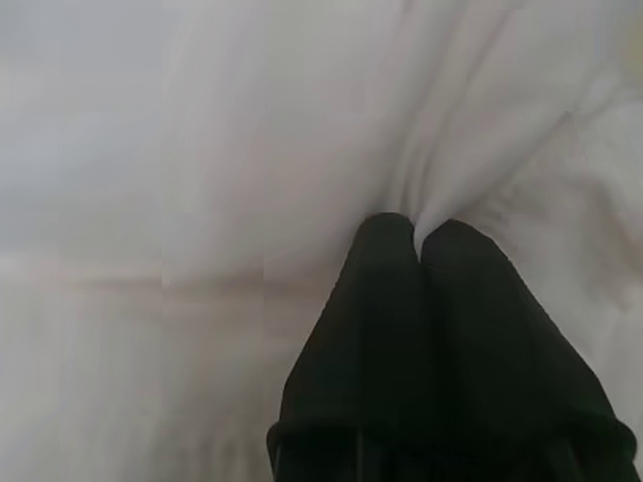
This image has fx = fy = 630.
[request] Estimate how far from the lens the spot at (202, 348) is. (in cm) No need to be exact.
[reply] Its depth is about 10 centimeters.
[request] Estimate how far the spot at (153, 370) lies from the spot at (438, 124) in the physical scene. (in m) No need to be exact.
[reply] 0.06 meters
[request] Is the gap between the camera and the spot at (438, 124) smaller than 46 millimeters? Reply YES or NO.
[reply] NO.
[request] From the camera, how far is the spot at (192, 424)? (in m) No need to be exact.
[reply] Roughly 0.09 meters from the viewpoint.
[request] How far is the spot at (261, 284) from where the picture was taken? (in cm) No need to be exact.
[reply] I'd estimate 9 centimeters.
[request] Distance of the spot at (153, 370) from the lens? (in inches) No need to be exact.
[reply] 4 inches from the camera.
